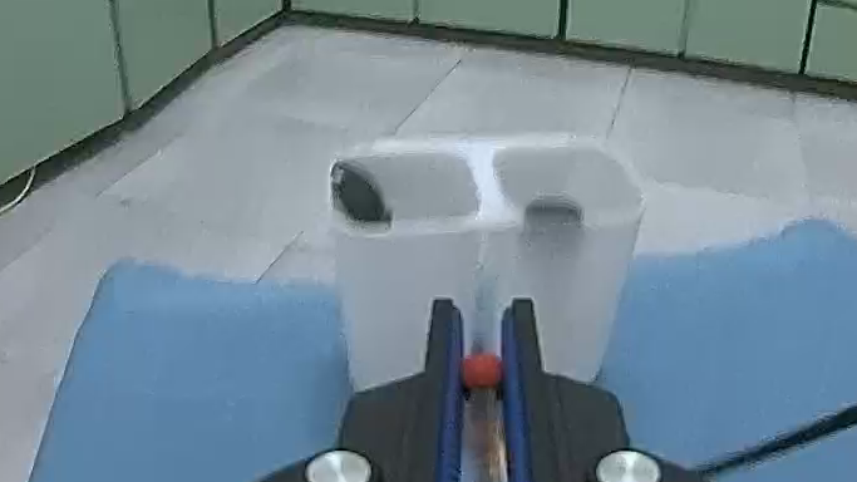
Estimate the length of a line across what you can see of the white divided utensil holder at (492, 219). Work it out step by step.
True size ~ 13.4 cm
Edge pixels: (336, 265), (631, 254)
Size in pixels = sqrt((631 - 336)**2 + (265 - 254)**2) = 295 px
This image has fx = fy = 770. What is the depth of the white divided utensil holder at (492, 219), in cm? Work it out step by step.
Distance from the camera = focal length * true size / size in pixels = 770 * 13.4 / 295 = 35.0 cm
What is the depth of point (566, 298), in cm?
36.0
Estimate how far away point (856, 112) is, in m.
1.996
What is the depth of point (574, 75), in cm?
215.5
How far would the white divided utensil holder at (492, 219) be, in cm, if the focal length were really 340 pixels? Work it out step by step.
Distance from the camera = focal length * true size / size in pixels = 340 * 13.4 / 295 = 15.4 cm
